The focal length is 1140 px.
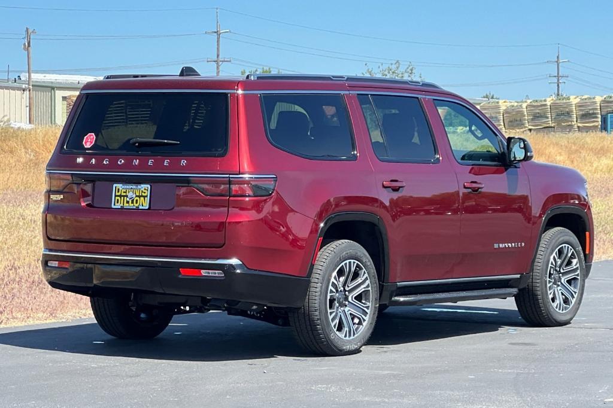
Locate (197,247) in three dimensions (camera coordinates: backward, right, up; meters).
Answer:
(-7.44, -0.71, -0.29)

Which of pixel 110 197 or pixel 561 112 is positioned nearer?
pixel 110 197

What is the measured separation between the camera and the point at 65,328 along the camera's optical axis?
9664 millimetres

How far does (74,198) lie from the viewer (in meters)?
7.95

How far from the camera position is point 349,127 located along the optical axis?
830 cm

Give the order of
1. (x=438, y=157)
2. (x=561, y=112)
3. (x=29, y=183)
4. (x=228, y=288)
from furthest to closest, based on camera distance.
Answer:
(x=561, y=112), (x=29, y=183), (x=438, y=157), (x=228, y=288)

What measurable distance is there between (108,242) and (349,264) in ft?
5.54

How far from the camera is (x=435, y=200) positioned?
28.6ft

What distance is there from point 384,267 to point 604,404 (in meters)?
2.43

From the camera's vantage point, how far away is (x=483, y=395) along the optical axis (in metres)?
6.60

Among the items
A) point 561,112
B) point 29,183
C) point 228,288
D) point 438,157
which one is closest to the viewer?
point 228,288

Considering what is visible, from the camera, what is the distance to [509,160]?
947 centimetres

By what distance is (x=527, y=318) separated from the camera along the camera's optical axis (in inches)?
391

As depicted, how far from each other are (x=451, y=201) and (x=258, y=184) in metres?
2.02

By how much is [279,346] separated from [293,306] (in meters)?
1.14

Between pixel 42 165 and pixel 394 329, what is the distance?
86.6 feet

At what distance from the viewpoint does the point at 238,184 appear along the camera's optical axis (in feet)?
24.3

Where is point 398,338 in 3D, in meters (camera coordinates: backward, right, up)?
(-9.23, 0.75, -1.08)

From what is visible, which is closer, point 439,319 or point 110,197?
point 110,197

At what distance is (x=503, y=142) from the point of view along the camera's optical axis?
381 inches

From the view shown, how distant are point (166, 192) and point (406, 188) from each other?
6.22 feet

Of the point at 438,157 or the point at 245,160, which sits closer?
the point at 245,160

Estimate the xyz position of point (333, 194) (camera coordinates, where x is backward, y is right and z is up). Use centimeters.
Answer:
(-787, 18, 7)
